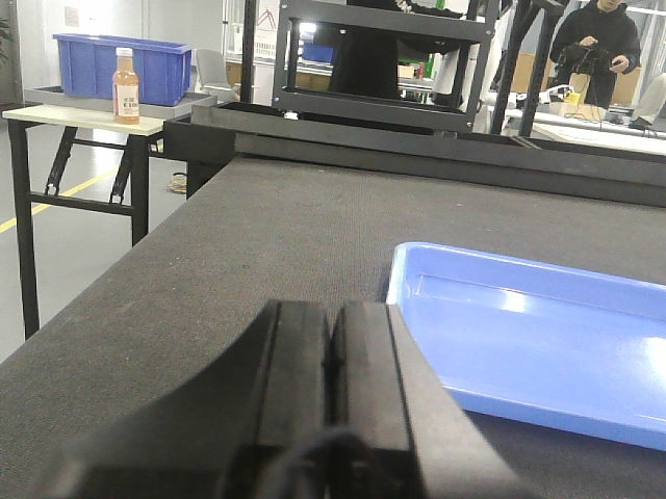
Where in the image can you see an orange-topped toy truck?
No orange-topped toy truck in view, so I can't say.

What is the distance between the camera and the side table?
138.9 cm.

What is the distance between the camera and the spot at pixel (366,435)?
7.4 cm.

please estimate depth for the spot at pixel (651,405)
38.4 cm.

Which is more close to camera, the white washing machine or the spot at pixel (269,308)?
This photo doesn't show any white washing machine.

